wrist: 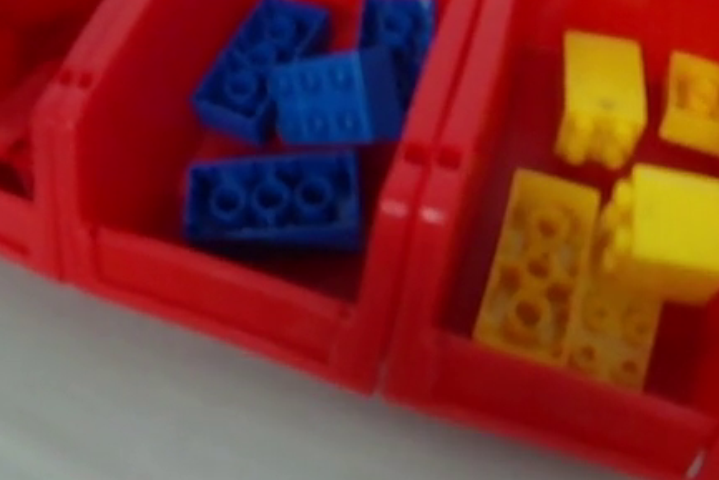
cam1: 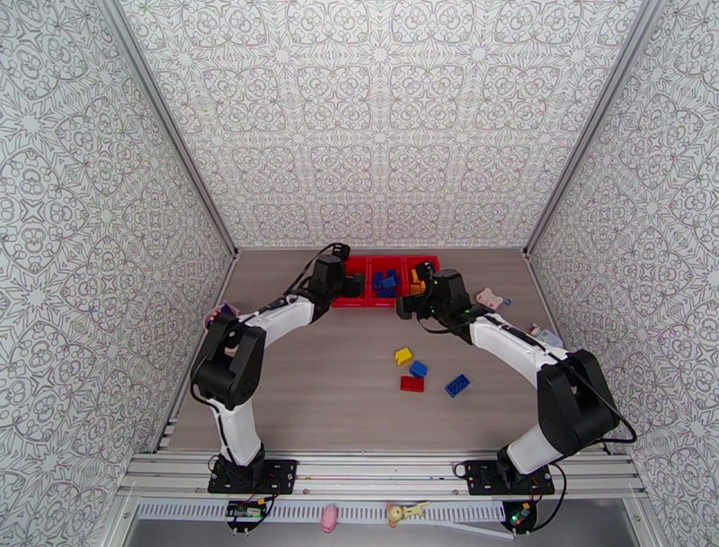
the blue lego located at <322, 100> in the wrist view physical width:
3.2 cm.
